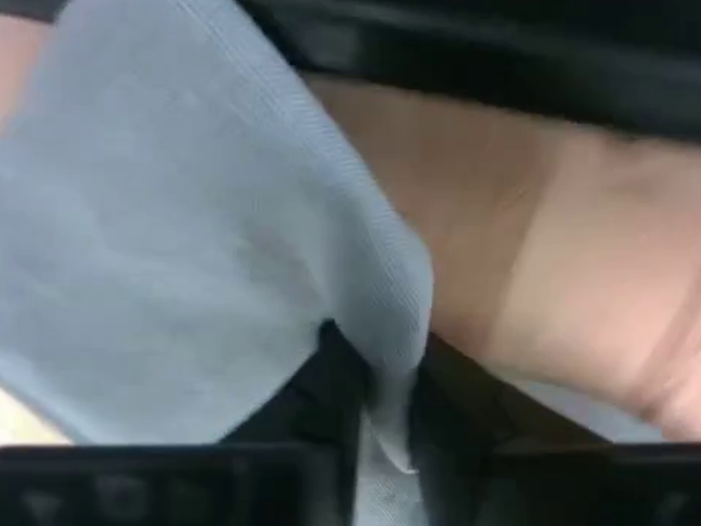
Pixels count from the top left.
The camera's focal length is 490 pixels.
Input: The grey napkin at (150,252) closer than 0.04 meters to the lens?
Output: No
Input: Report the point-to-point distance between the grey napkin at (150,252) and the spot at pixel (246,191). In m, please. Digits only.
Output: 0.027
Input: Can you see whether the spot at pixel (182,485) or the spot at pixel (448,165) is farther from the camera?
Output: spot at pixel (448,165)
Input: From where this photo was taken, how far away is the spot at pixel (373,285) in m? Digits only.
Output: 0.098
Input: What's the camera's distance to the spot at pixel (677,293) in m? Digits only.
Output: 0.102
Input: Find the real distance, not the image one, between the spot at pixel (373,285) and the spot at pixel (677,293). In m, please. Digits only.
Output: 0.064
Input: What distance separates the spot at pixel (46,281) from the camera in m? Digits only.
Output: 0.111
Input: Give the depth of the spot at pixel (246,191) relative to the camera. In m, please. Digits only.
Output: 0.096
